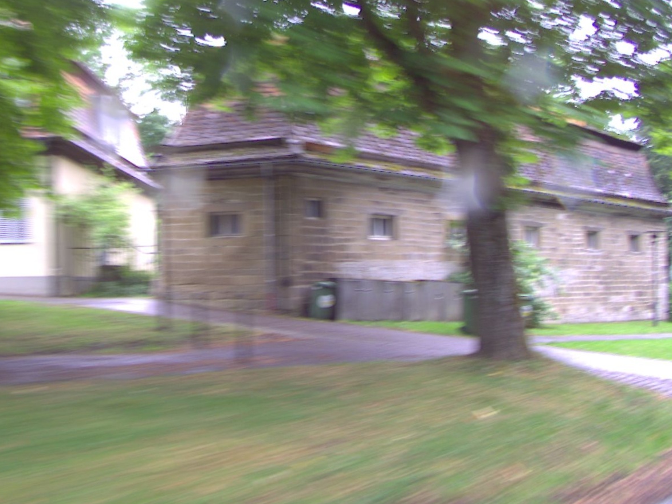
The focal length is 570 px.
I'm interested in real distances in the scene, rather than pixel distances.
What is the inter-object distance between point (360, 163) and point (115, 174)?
9.25m

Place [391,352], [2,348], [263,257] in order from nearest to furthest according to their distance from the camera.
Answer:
[2,348] < [391,352] < [263,257]

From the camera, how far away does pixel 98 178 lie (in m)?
18.0

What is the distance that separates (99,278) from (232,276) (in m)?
4.23

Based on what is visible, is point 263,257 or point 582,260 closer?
point 263,257

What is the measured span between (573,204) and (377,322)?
38.3 ft

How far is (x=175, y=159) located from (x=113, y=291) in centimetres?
440

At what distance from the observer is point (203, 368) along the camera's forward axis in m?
7.04

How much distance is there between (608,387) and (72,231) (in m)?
14.2

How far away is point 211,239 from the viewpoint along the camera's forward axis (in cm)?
1466

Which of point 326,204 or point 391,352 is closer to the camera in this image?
point 391,352

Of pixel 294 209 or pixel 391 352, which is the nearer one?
pixel 391 352

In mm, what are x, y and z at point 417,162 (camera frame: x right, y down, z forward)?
(2286, -2468, 17154)

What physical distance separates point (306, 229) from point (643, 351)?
7853mm

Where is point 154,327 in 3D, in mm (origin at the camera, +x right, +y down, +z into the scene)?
(-3339, 1343, 10112)

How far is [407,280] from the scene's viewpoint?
15871 millimetres

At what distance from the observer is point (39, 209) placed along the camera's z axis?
49.9 ft

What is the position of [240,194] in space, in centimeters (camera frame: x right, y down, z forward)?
(-248, -144, 1459)

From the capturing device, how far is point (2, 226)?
15.2 meters

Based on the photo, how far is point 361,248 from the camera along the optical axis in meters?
15.9

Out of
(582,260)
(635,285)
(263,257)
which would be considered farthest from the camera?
(635,285)

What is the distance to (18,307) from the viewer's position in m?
10.7

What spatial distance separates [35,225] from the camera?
15.2m
